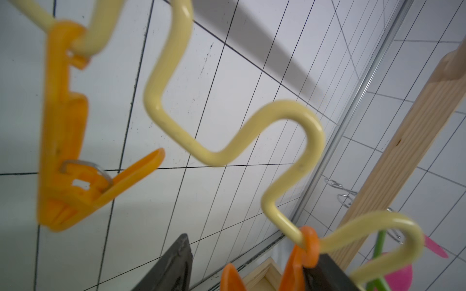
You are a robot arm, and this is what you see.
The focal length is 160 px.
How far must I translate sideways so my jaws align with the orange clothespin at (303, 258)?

2.6 cm to the right

